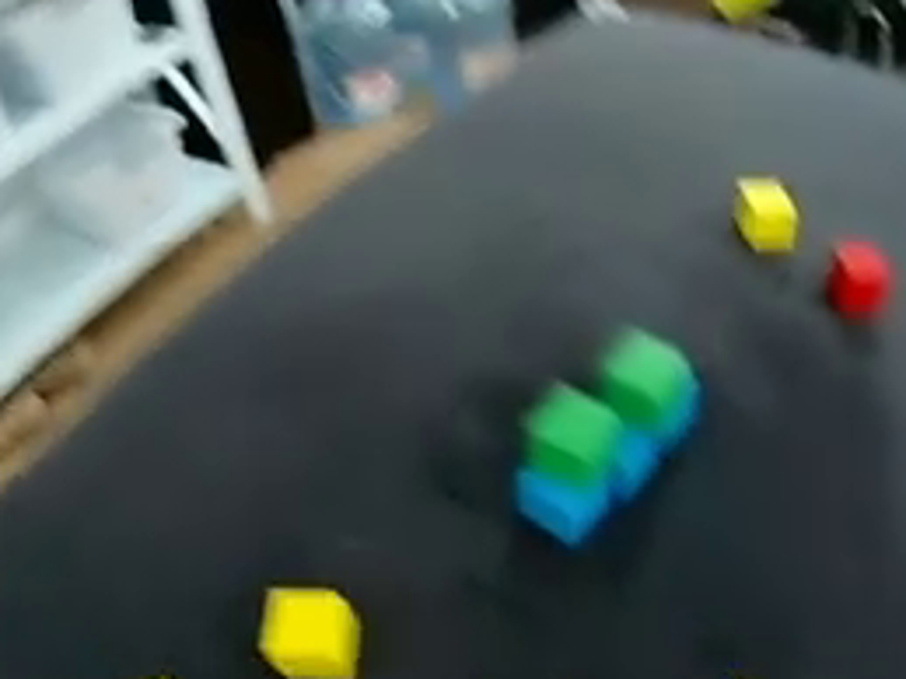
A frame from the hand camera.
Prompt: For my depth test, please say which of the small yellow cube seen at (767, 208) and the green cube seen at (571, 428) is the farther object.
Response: The small yellow cube.

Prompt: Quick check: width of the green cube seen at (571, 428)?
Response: 4.1 centimetres.

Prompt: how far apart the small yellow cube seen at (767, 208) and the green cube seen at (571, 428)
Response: 25.0 centimetres.

